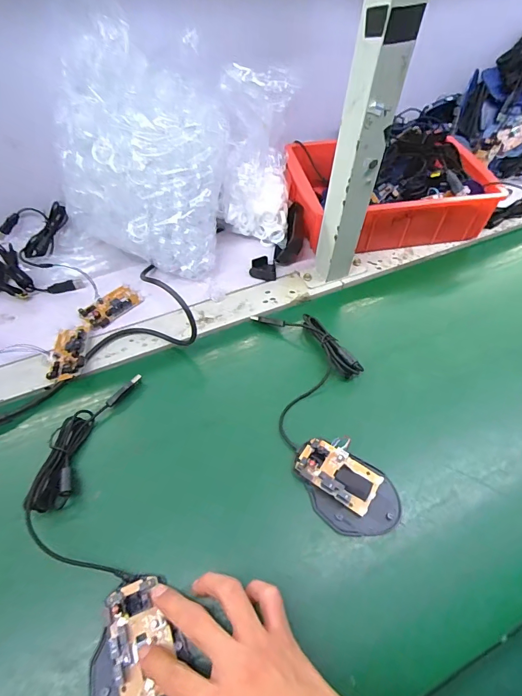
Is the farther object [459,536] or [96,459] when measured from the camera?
[96,459]

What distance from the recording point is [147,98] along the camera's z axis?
0.441 metres

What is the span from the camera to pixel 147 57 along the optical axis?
16.68 inches

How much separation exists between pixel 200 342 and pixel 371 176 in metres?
0.281

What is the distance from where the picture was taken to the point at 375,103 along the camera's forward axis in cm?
36.5

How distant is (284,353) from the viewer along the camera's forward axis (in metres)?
0.483

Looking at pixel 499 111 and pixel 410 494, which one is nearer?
pixel 410 494

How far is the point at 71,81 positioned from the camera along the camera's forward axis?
0.435 metres

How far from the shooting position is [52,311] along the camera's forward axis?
0.537m

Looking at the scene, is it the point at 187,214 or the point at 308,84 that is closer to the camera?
the point at 187,214

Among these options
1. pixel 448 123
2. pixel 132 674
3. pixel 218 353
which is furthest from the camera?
pixel 448 123

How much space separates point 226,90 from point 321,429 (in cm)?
44.2

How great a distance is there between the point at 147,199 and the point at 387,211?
1.076 ft

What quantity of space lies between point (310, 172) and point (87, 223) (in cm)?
34.8

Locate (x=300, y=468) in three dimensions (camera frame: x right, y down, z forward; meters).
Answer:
(0.040, 0.122, 0.387)

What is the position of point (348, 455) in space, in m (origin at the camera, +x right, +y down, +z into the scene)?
(0.090, 0.111, 0.394)

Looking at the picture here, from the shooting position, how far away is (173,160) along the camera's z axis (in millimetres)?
451

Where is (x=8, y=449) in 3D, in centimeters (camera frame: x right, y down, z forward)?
(-28.2, 11.3, 42.4)

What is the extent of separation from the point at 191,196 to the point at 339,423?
1.083 ft

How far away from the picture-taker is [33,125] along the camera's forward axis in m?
0.934

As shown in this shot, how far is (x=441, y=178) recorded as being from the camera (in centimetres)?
55.7

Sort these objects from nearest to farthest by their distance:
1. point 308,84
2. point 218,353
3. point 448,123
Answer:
point 218,353 → point 308,84 → point 448,123

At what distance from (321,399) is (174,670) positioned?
0.276m
